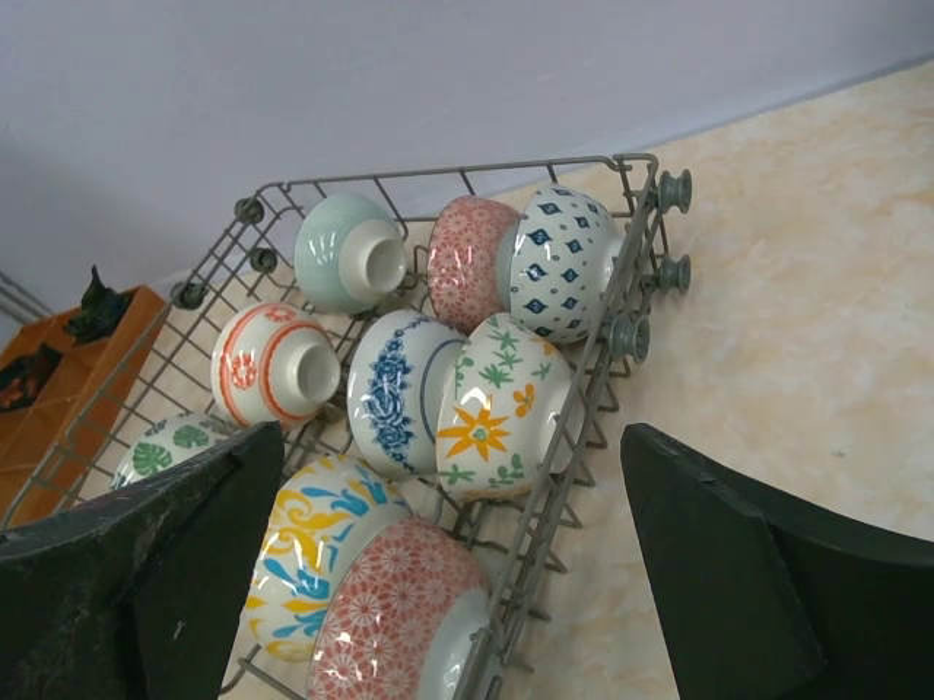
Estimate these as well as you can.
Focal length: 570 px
Question: How far forward must the end effector still travel before its fingertips draw level with the green floral bowl at x=177, y=438 (inches)? Reply in plain English.
Answer: Close to 5.0 inches.

Question: What forward advance puts the fingertips level with the white bowl at x=403, y=360 (inches)? Reply in plain English.
Answer: 5.6 inches in the pointing direction.

Question: sideways move needed to align with the pink bowl at x=410, y=604 (inches)? Reply in plain English.
Answer: 0.8 inches left.

Question: How should I move, left or right, to get my gripper in line with the dish rack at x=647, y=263? Reply in plain English.
Answer: right

Question: Tell me how much farther the gripper must advance to line up with the dish rack. Give it in inches. Reply in plain English.
Answer: 9.6 inches from the fingertips.

Question: Where along the depth axis is the pink bowl at x=410, y=604, counting from the camera (inches)? Reply in plain English.
Answer: The pink bowl at x=410, y=604 sits about 10.0 inches away.

Question: The gripper needs to line up with the green floral bowl at x=177, y=438; what side-to-side move does that take (inches)? Reply in plain English.
Answer: Probably 7.7 inches left.

